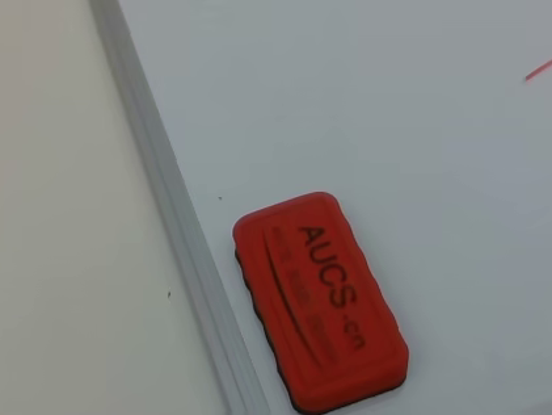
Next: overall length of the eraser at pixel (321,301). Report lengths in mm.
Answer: Around 105 millimetres.
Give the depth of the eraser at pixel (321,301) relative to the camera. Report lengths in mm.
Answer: Around 363 millimetres.
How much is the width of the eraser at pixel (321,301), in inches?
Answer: Around 2.2 inches.
